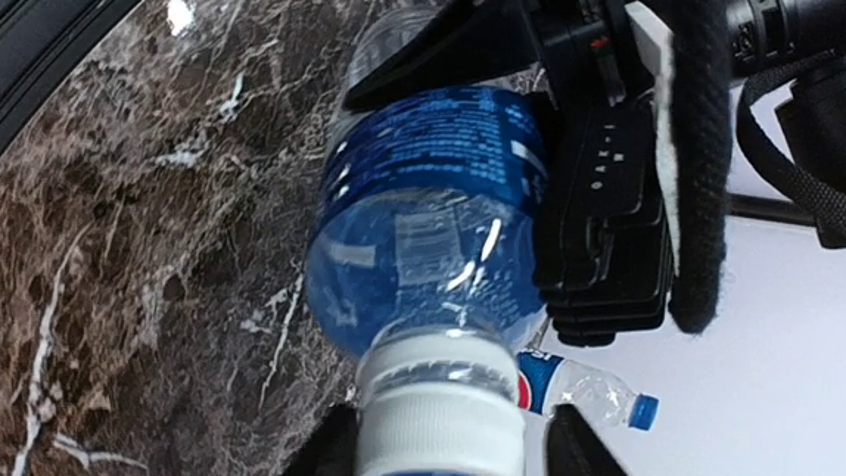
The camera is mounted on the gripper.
from the camera's view, the blue cap near (646, 406) is, relative to the Pocari bottle near (419, 260), on the right.
Vertical direction in the photo, the blue cap near (646, 406) to the Pocari bottle near (419, 260): up.
For the white cap near (439, 450) to get to the blue cap near (646, 406), it must be dragged across the image to the right.
The way the white cap near (439, 450) must go, vertically in the frame, to land at the Pocari bottle near (419, 260) is up.
Distance to the camera of the white cap near (439, 450), compared with the Pocari bottle near (419, 260): closer.
Camera depth of the blue cap near (646, 406) relative to the white cap near (439, 450): farther.
